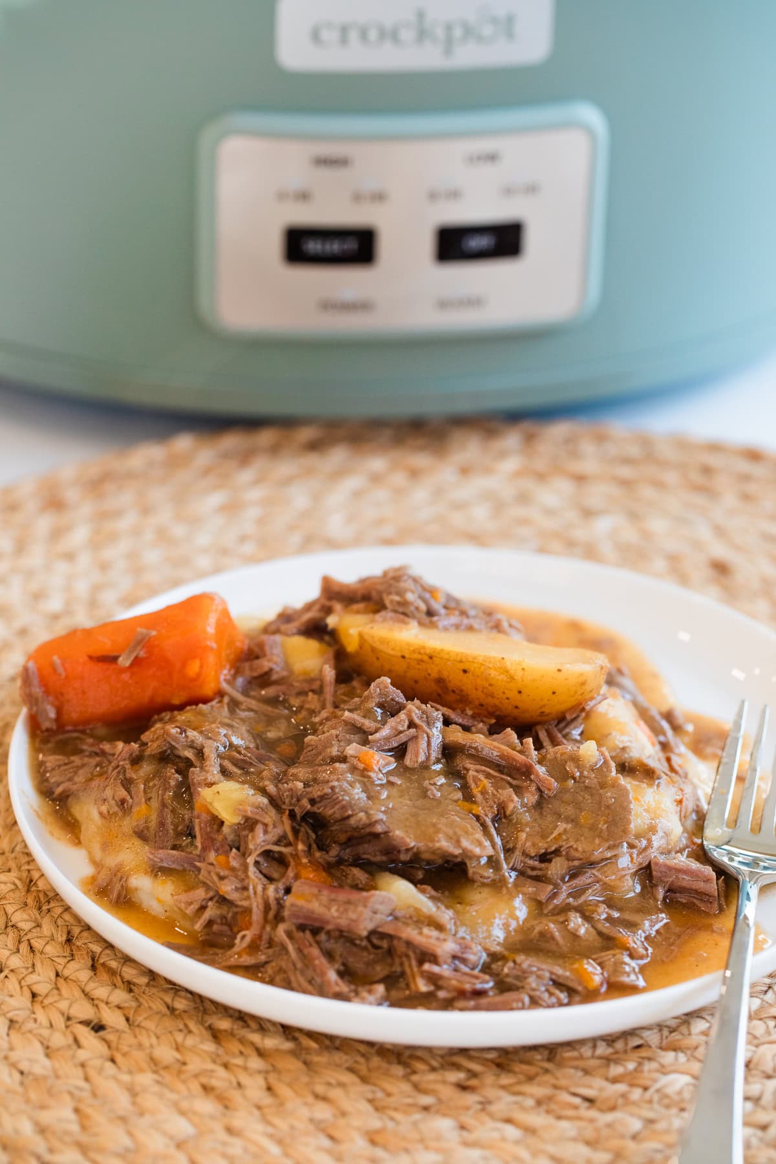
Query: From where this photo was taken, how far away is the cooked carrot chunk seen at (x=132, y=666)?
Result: 526mm.
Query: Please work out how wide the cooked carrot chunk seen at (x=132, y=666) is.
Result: 27mm.
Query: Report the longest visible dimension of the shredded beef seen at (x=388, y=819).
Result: 170mm.
